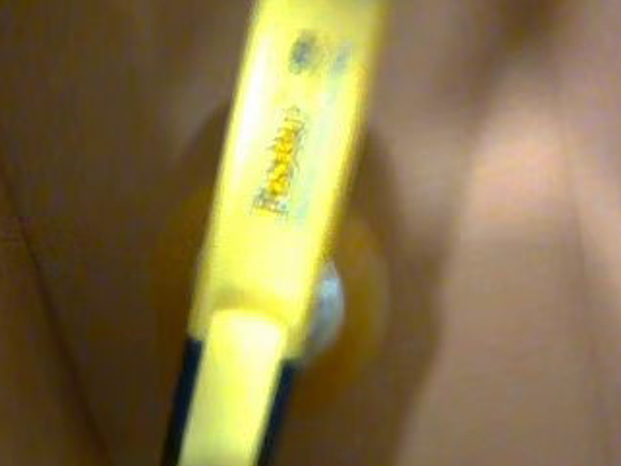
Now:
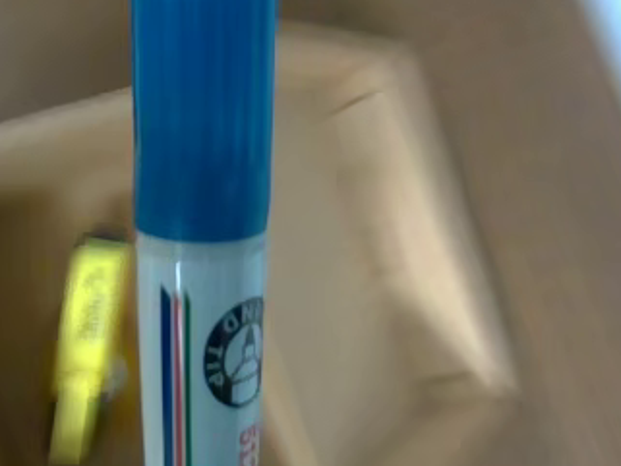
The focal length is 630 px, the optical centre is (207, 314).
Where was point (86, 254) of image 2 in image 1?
out of view
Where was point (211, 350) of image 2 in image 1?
moved
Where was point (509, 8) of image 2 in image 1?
out of view
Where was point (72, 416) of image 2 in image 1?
[226, 385]
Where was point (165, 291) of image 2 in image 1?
moved
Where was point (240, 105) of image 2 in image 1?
moved
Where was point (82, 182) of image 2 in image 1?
out of view
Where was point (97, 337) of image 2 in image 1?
[299, 211]
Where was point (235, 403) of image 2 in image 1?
moved
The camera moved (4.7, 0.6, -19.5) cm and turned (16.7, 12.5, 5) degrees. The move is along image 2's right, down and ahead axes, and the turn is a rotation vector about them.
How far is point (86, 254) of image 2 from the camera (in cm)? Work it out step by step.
Match in image 1: out of view, so can't triangulate
Estimated depth ≈ 33.7 cm
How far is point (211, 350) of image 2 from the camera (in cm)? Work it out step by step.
Match in image 1: it moved, so can't triangulate
Estimated depth ≈ 7.1 cm
